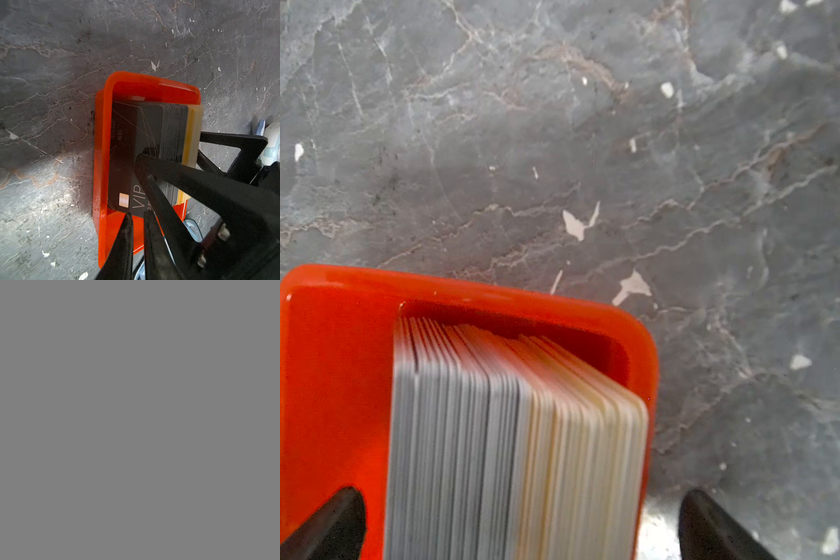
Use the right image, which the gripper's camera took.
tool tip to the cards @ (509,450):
0.030 m
